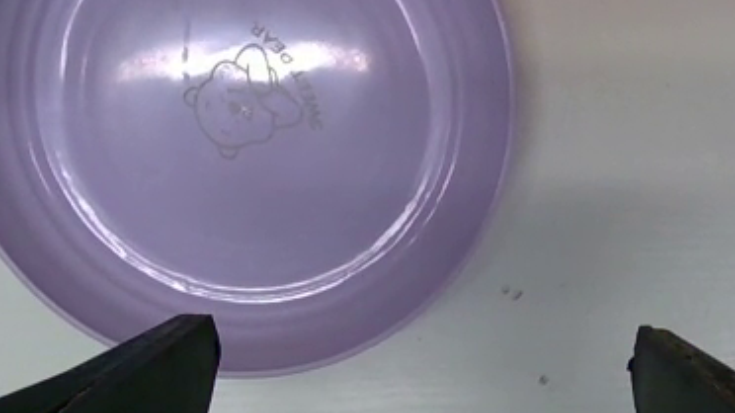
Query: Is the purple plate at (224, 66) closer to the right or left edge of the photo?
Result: Left.
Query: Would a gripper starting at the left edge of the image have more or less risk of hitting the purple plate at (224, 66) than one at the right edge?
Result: More.
